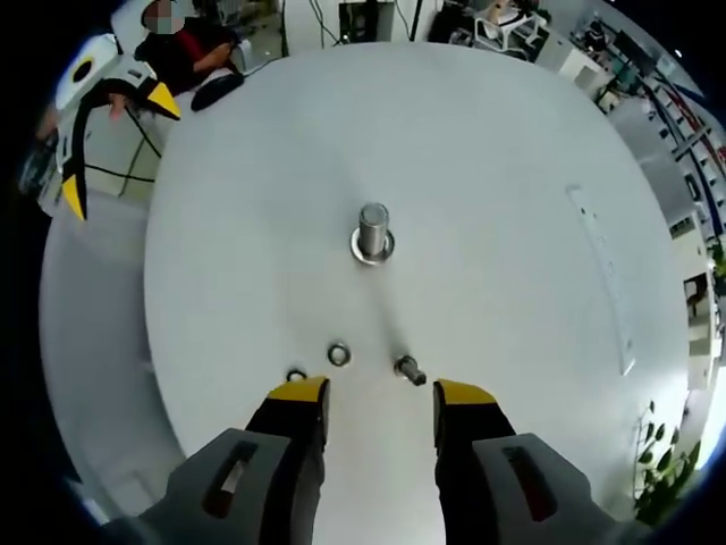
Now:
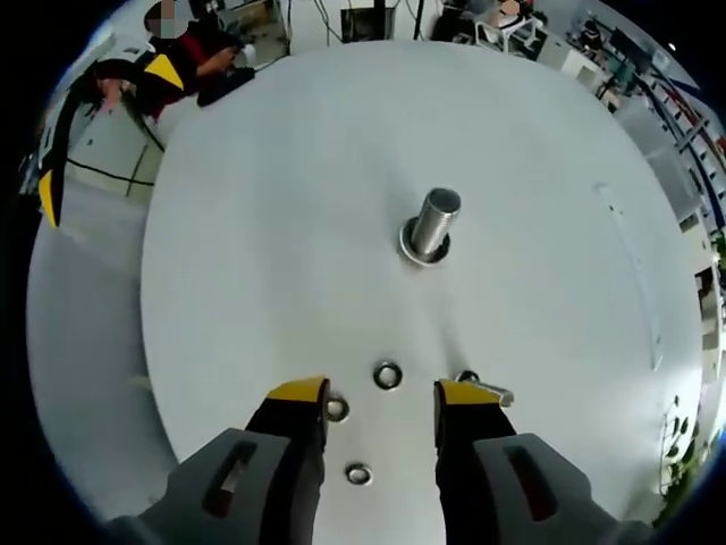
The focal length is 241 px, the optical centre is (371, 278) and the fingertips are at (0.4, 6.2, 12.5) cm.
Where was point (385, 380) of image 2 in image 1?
[336, 358]
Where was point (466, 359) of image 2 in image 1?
[407, 346]
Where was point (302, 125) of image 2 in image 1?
[283, 135]
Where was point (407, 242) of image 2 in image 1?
[357, 244]
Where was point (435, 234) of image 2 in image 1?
[375, 240]
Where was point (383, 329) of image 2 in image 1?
[336, 317]
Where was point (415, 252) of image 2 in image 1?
[363, 253]
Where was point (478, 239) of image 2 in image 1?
[428, 239]
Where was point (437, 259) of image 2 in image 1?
[382, 258]
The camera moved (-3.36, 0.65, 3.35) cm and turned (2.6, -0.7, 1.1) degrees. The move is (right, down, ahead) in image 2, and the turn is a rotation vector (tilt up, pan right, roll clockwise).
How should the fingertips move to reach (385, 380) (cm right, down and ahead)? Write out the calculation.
In image 1: (336, 358)
Lens distortion: small
Without the rotation = (336, 358) rotated by (-2.6, 0.7, -1.1) degrees = (340, 371)
Shift in x = 340 − 385 = -45 px
Pixels from centre = 340 − 371 = -31 px
Depth = (focal length × move right − pixels from centre × move ahead) ÷ shift = (241 × (-3.36) − (-31) × 3.35) ÷ (-45) = (-809.76 − (-103.85)) ÷ (-45) = -705.91 ÷ (-45) = 15.7 cm
Right of the camera ≈ 1.0 cm
Down from the camera ≈ 7.1 cm
From the fingertips = (right, down, depth) − fingertips = (1.0, 7.1, 15.7) − (0.4, 6.2, 12.5) = (0.6, 0.9, 3.2) cm
Between the fingers? no
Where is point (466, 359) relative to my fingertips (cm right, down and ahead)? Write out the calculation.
In image 1: (407, 346)
Lens distortion: too large to triangulate
Estimated depth ≈ 15.4 cm
Right of the camera ≈ 6.7 cm
Down from the camera ≈ 5.7 cm
From the fingertips = (right, down, depth) − fingertips = (6.7, 5.7, 15.4) − (0.4, 6.2, 12.5) = (6.3, -0.5, 2.9) cm
Between the fingers? no
